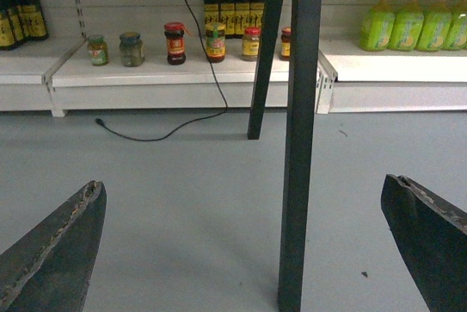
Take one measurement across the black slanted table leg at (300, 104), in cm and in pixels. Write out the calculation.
Actual size ~ 3.9 cm
Endpoints: (288, 104), (314, 105)
Size in pixels = sqrt((314 - 288)**2 + (105 - 104)**2) = 26 px
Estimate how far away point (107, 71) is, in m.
1.16
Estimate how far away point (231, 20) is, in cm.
139.5
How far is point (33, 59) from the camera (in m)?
1.25
